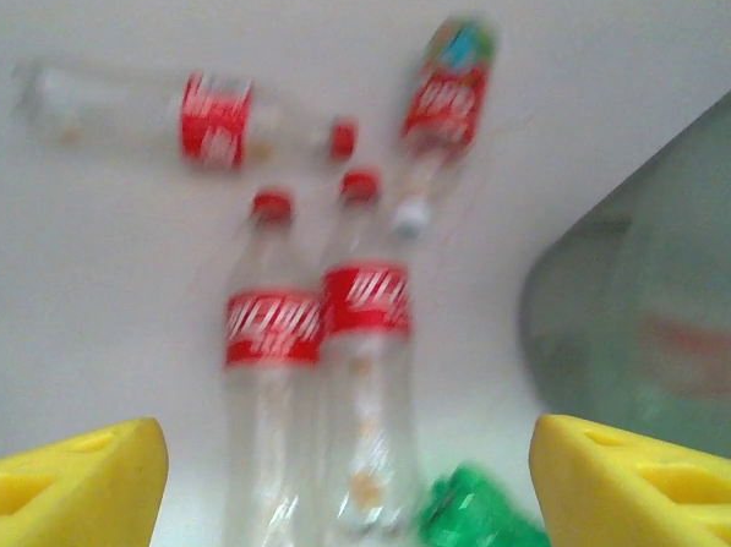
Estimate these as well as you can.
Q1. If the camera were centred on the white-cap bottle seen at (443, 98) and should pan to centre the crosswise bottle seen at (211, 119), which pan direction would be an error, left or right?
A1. right

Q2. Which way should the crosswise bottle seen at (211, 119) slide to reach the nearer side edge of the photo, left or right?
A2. left

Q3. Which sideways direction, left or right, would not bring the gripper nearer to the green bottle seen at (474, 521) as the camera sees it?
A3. left

